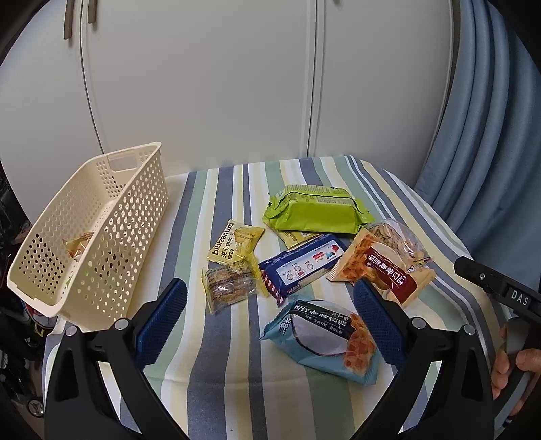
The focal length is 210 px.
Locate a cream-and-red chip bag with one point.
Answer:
[382, 267]

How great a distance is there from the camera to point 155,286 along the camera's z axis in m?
0.22

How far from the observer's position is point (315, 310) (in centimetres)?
16.9

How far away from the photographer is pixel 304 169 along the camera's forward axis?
1.360 ft

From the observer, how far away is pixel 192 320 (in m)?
0.20

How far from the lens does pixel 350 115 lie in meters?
0.39

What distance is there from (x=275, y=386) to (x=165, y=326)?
0.10 metres

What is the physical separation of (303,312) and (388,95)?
0.48 meters

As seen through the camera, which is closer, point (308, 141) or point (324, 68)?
point (324, 68)

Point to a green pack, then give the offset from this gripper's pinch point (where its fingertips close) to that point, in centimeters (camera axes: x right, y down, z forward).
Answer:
(314, 211), offset (5.9, -4.9, 12.8)

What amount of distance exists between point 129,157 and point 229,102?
0.20 metres

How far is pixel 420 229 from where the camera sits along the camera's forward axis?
296mm

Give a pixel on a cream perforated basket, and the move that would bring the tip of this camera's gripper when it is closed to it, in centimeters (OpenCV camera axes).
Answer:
(111,216), offset (-16.0, -4.1, 3.9)

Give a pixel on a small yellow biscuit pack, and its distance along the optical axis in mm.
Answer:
(235, 245), 261 mm

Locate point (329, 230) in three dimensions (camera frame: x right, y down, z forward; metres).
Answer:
(0.080, 0.011, 0.264)

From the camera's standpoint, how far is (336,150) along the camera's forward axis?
44.3 cm

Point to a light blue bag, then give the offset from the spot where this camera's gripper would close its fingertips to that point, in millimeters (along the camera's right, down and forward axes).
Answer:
(324, 334), offset (46, 55, 15)

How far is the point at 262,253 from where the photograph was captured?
0.27 m

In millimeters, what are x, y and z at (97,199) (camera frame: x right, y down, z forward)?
(-340, -45, 313)

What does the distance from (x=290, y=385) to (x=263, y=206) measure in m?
0.26

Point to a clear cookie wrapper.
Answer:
(228, 284)

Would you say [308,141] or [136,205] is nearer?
[136,205]

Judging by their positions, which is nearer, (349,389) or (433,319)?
(349,389)
